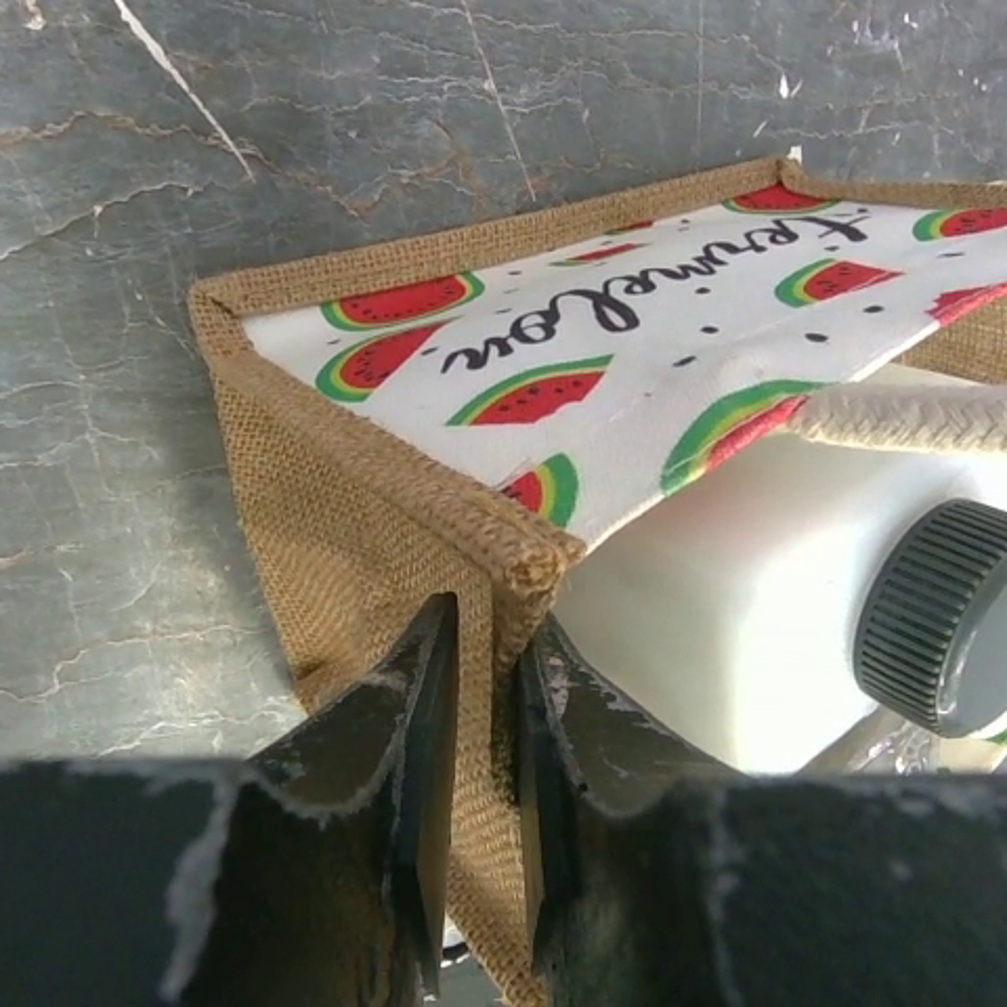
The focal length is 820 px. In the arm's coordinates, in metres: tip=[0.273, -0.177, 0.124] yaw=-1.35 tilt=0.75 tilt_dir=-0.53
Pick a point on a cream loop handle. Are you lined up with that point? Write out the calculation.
Cream loop handle: pixel (987, 420)
Where the gripper would land if it went straight down: (275, 454)
Error right in the image ≈ 0.035 m
Error up in the image ≈ 0.043 m
Image right, in the arm's axes = (cos(yaw), sin(yaw)) = (cos(-1.35), sin(-1.35)) = (0.219, -0.976)
Image up, in the arm's axes = (-sin(yaw), cos(yaw)) = (0.976, 0.219)
Move = error right × image right + error up × image up = 0.035 × (0.219, -0.976) + 0.043 × (0.976, 0.219) = (0.050, -0.025) m
Goal = tip + move = (0.273, -0.177) + (0.050, -0.025) = (0.323, -0.202) m
Length of the move = √(0.050² + (-0.025)²) = 0.056 m
Lined up (within 0.02 m)? 0.056 ≥ 0.02, so no
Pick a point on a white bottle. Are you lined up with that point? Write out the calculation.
White bottle: pixel (756, 609)
Where the gripper would land if it went straight down: (275, 454)
Error right in the image ≈ 0.018 m
Error up in the image ≈ 0.014 m, after correcting for the viewing angle (in raw pixels, the point is below the landing spot)
Image right, in the arm's axes = (cos(yaw), sin(yaw)) = (cos(-1.35), sin(-1.35)) = (0.219, -0.976)
Image up, in the arm's axes = (-sin(yaw), cos(yaw)) = (0.976, 0.219)
Move = error right × image right + error up × image up = 0.018 × (0.219, -0.976) + 0.014 × (0.976, 0.219) = (0.018, -0.015) m
Goal = tip + move = (0.273, -0.177) + (0.018, -0.015) = (0.291, -0.192) m
Length of the move = √(0.018² + (-0.015)²) = 0.023 m
Lined up (within 0.02 m)? 0.023 ≥ 0.02, so no
